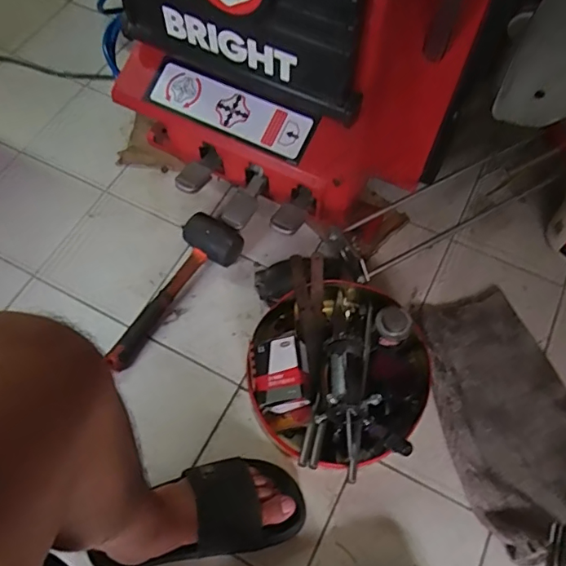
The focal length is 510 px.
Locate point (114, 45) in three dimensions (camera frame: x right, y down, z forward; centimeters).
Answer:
(-32.7, -46.2, 98.8)

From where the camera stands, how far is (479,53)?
2.117 feet

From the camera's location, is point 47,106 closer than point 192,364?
No

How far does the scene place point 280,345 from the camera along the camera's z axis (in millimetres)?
688

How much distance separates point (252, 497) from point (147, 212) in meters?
0.52

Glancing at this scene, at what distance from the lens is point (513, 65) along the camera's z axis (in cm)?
70.9

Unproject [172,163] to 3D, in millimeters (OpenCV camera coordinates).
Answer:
(-207, -223, 950)

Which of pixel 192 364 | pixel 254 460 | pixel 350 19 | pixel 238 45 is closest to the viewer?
pixel 350 19

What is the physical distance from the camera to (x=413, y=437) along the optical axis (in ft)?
2.40

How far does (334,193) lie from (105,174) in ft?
1.46

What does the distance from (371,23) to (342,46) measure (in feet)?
0.13

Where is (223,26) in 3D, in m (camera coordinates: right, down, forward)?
(-0.072, -0.311, 0.616)

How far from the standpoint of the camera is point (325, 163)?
68.3 centimetres

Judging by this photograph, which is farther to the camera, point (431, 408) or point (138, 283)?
point (138, 283)

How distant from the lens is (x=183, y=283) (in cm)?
82.2

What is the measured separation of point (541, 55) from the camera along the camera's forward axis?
695 millimetres

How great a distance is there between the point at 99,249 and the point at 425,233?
22.23 inches

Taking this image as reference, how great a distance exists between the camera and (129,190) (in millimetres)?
928

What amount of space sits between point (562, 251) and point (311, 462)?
22.27 inches

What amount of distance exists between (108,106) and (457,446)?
0.86 m

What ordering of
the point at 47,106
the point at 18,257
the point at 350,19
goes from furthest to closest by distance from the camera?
1. the point at 47,106
2. the point at 18,257
3. the point at 350,19

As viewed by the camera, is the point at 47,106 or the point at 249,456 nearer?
the point at 249,456

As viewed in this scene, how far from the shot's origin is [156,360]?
0.78 meters
